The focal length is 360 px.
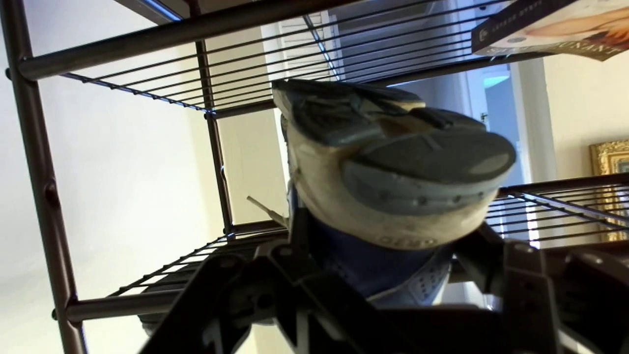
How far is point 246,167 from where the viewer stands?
4.252ft

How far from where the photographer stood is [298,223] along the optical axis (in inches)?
5.59

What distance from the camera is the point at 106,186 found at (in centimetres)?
75.1

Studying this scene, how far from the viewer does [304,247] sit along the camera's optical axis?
4.95 inches

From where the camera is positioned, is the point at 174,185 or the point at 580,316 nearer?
the point at 580,316

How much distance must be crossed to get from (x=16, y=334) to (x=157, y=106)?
59.7 centimetres

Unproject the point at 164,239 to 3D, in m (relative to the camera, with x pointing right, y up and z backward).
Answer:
(-0.393, -0.156, -0.936)

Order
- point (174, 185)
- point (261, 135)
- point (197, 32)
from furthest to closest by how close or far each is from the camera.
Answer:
point (261, 135)
point (174, 185)
point (197, 32)

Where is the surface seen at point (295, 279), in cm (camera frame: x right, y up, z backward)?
(-0.6, -2.9, -10.5)

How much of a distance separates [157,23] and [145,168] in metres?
0.44

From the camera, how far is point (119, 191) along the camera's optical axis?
787 mm

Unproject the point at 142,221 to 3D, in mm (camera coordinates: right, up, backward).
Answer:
(-411, -99, -852)

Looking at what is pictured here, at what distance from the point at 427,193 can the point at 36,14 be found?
2.557 ft

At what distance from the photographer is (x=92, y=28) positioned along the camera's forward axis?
74.5 cm

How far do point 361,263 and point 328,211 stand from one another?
24 mm

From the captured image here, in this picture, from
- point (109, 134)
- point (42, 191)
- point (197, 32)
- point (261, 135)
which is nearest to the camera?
point (197, 32)

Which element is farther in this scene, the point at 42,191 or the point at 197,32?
the point at 42,191

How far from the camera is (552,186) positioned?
464 mm

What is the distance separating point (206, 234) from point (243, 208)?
16.0cm

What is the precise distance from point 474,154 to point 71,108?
766mm

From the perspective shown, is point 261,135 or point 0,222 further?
point 261,135

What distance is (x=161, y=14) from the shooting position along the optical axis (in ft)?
1.52

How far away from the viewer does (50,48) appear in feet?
2.11
